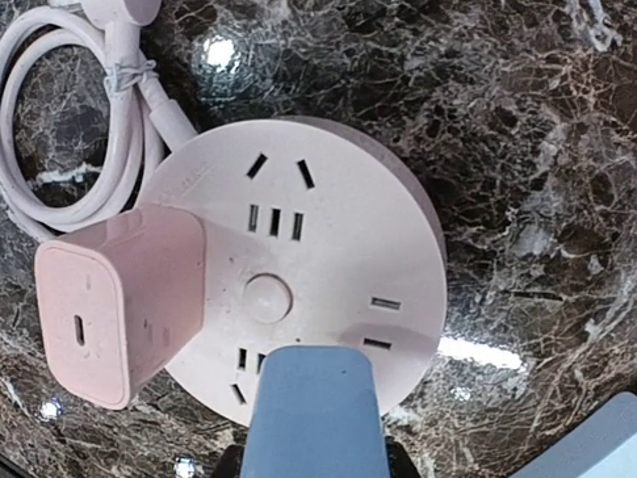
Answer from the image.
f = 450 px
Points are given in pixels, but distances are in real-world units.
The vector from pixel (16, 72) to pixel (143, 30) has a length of 2.7 inches.
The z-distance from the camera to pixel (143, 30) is 5.7 inches.
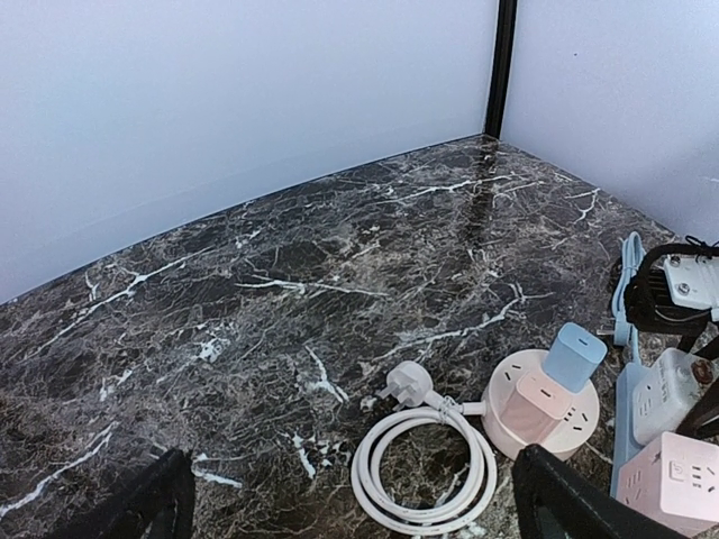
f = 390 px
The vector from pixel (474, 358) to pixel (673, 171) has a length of 23.0 inches.
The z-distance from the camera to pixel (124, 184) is 18.2 inches.
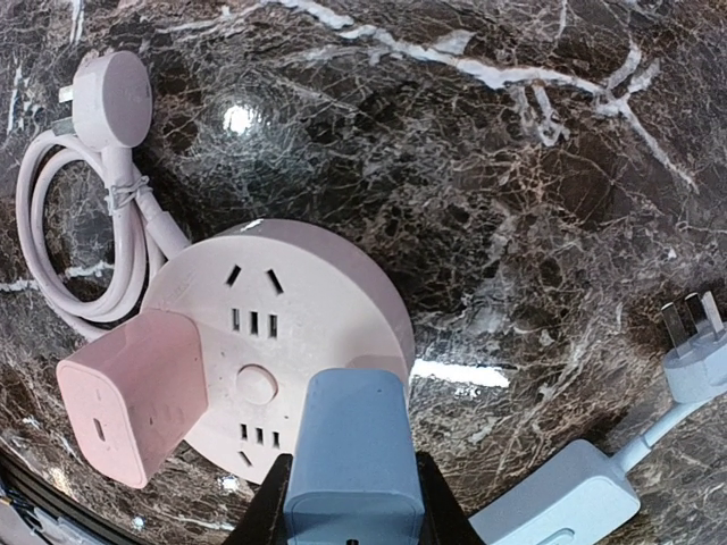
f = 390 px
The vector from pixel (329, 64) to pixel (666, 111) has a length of 4.8 inches.
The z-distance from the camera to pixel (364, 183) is 5.0 inches.
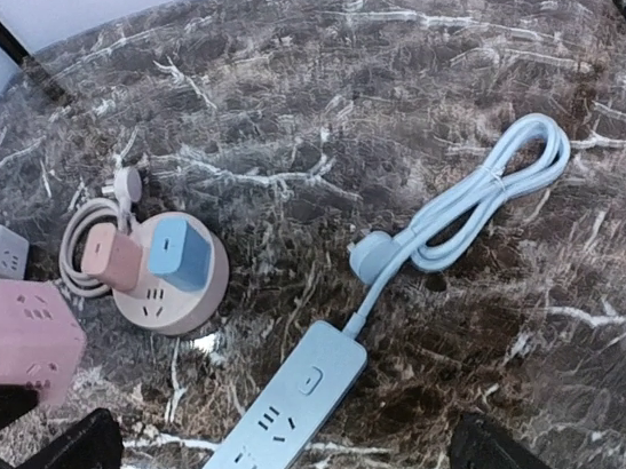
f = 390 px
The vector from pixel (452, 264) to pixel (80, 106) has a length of 20.7 inches.
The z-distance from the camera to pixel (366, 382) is 10.2 inches.
